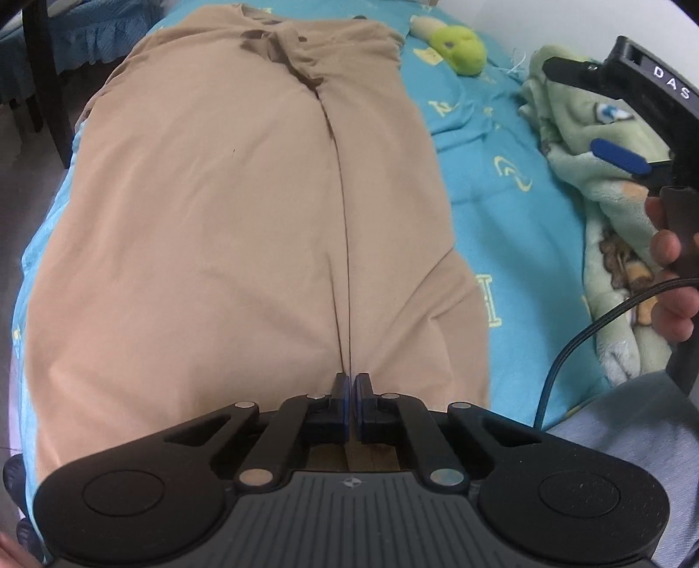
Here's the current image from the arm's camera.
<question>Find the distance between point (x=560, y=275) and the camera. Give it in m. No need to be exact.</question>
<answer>0.31 m.</answer>
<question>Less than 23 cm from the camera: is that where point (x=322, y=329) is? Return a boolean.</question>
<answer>True</answer>
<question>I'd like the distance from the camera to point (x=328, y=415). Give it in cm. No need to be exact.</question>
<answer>10 cm.</answer>
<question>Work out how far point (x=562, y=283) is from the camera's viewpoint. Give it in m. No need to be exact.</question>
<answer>0.30 m.</answer>
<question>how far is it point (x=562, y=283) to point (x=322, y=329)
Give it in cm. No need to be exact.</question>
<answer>28 cm.</answer>
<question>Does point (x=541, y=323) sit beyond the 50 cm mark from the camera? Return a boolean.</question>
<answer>False</answer>
